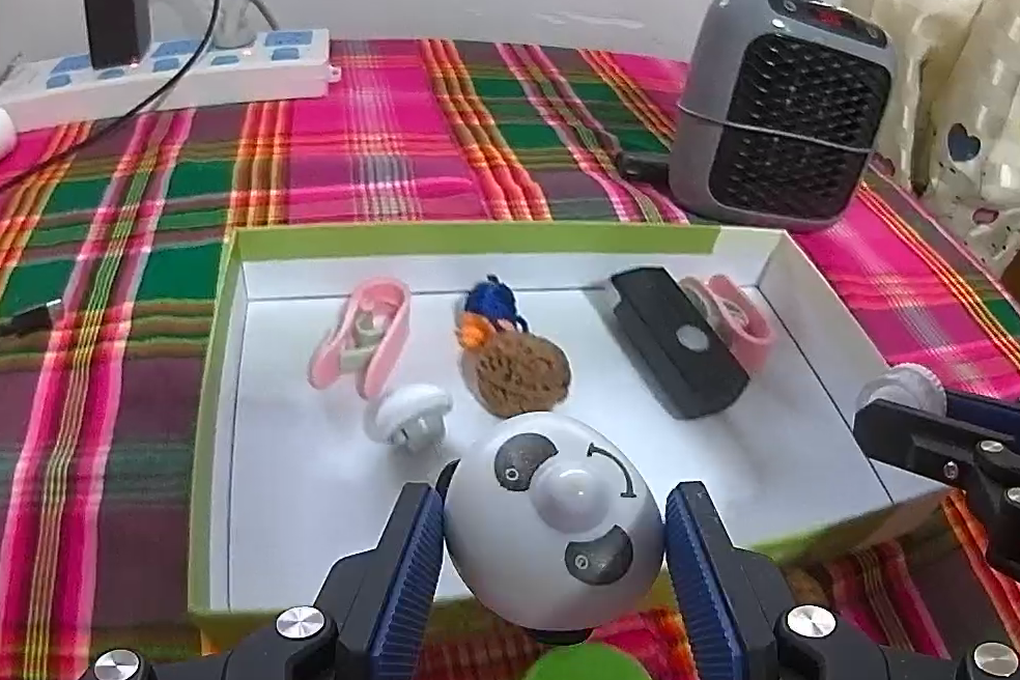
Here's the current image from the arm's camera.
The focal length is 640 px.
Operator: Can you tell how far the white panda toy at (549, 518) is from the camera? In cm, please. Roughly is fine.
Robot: 11 cm
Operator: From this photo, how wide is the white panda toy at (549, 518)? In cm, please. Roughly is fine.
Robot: 4 cm
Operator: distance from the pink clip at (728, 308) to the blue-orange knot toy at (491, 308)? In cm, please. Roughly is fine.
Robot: 10 cm
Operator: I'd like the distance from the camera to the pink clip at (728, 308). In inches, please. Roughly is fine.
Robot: 11 in
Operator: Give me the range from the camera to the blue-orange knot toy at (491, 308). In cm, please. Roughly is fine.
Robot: 23 cm
